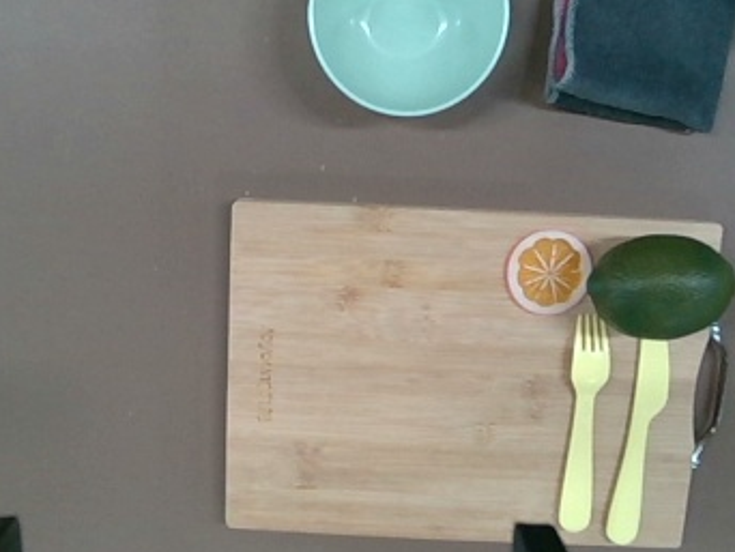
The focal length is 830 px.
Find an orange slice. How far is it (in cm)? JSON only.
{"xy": [551, 263], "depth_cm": 55.5}
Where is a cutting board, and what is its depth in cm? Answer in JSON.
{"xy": [402, 402], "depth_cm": 57.9}
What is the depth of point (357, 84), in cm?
52.6
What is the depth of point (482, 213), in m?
0.56
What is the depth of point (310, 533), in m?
0.61
